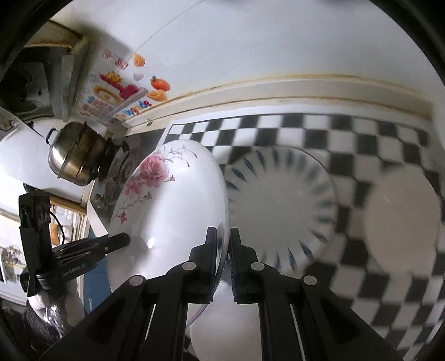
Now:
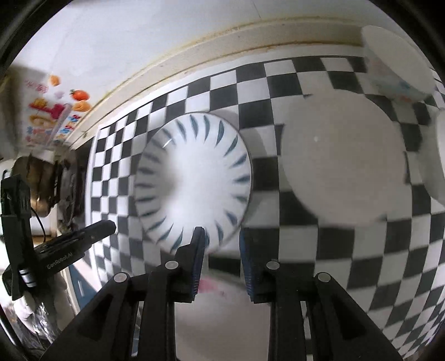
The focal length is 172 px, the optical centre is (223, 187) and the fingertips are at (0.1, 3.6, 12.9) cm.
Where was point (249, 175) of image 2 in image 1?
[332, 219]
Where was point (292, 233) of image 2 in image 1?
[346, 272]
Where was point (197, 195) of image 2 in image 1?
[276, 221]
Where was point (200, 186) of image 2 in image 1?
[283, 215]
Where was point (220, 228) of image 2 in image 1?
[293, 256]
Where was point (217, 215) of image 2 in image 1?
[291, 244]
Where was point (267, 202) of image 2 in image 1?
[336, 244]
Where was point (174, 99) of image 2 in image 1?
[266, 124]
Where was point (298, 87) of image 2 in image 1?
[378, 149]
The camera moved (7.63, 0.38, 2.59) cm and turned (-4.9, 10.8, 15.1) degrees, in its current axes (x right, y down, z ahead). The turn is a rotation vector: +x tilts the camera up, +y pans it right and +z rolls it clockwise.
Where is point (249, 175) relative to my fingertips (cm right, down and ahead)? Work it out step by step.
In image 1: (332, 219)
Lens distortion: too large to triangulate
Depth ≈ 19.9 cm
Right of the camera = (x − centre x) × depth / focal length = (249 − 223) × 19.9 / 172 = 3.0 cm
Down from the camera = (y − centre y) × depth / focal length = (175 − 187) × 19.9 / 172 = -1.4 cm
Offset = (right, down, depth) − fingertips = (3.0, -1.4, 19.9) − (0.1, 3.6, 12.9) = (2.9, -5.0, 7.0) cm
Between the fingers? no
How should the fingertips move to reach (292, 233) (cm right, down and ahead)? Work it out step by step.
In image 1: (346, 272)
Lens distortion: too large to triangulate
Depth ≈ 17.7 cm
Right of the camera ≈ 7.6 cm
Down from the camera ≈ 5.2 cm
Offset = (right, down, depth) − fingertips = (7.6, 5.2, 17.7) − (0.1, 3.6, 12.9) = (7.5, 1.6, 4.8) cm
Between the fingers? no
